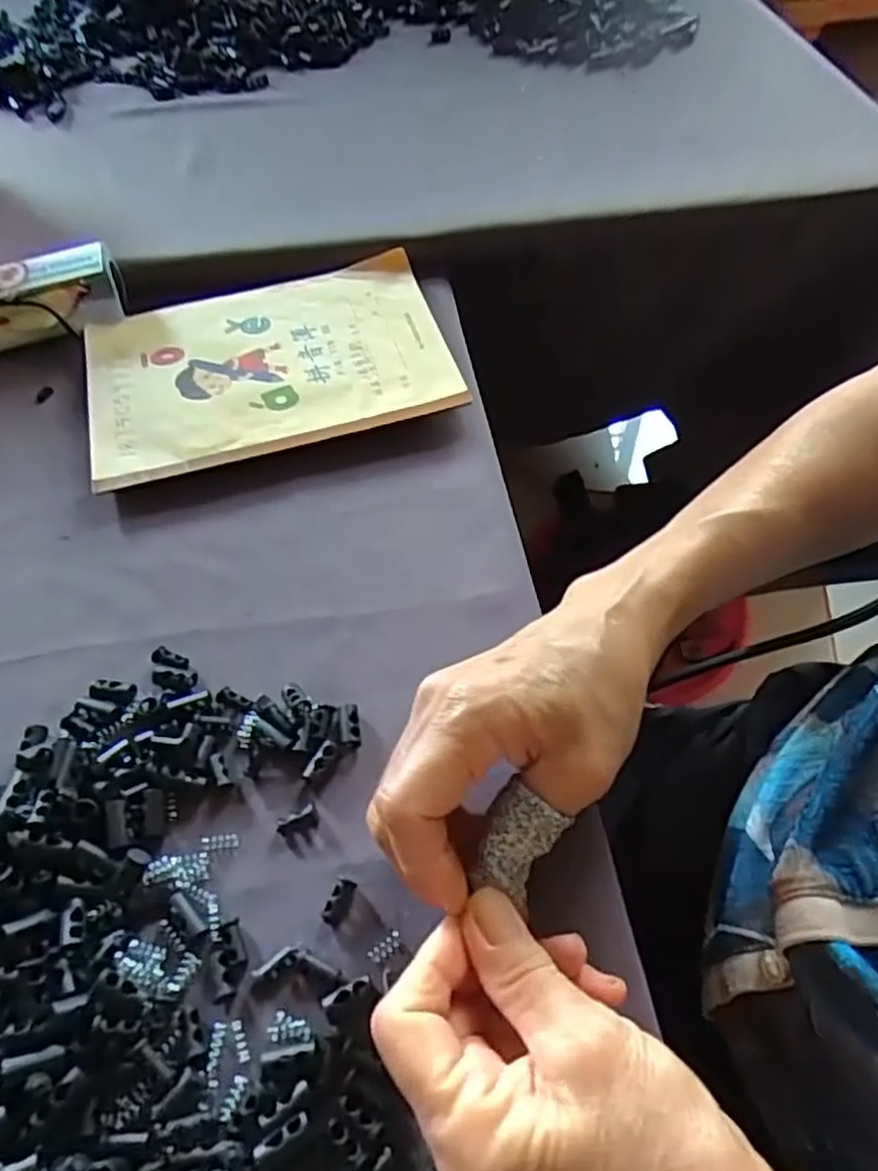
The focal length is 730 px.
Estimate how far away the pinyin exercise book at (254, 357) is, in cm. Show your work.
Opposite edges: (88, 412), (438, 324)
Physical size ≈ 21.3 cm
Size in pixels = √((438 - 88)² + (412 - 324)²) = 361 px
Distance from the camera = focal length · physical size / size in pixels = 730 · 21.3 / 361 = 43.1 cm
